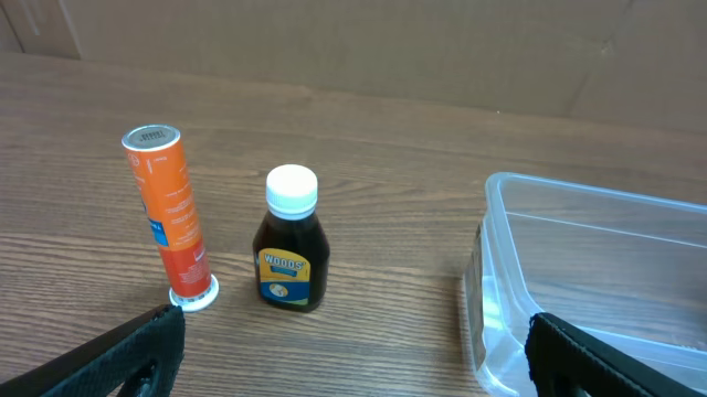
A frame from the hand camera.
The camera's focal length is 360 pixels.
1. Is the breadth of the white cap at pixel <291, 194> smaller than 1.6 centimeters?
No
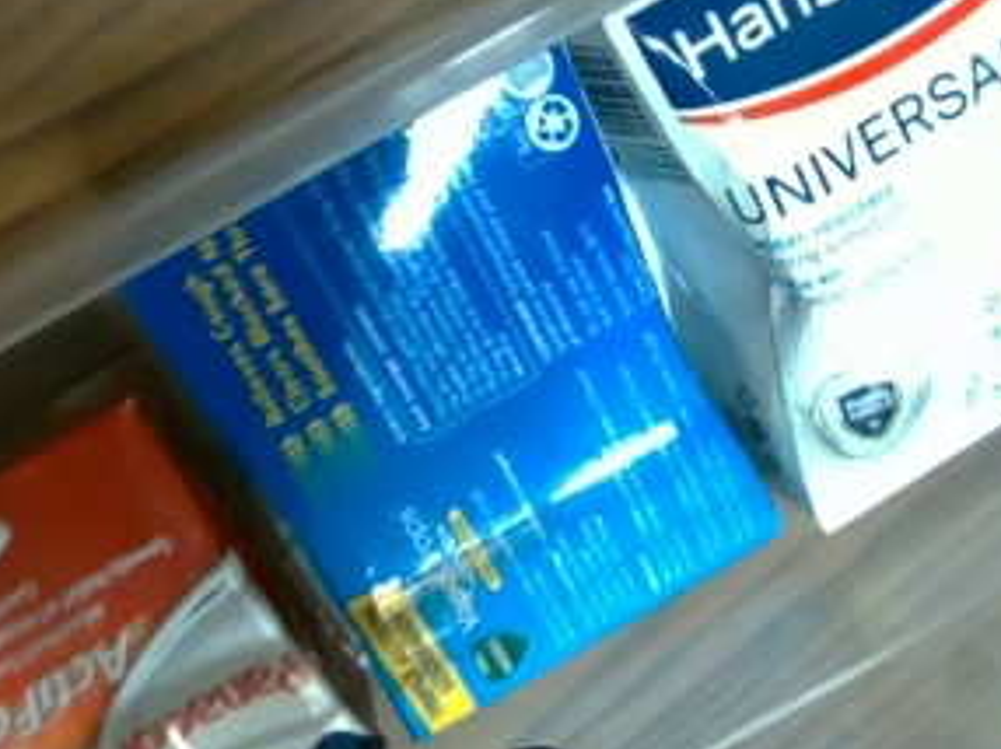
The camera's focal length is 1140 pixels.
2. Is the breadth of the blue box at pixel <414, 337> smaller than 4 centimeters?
No
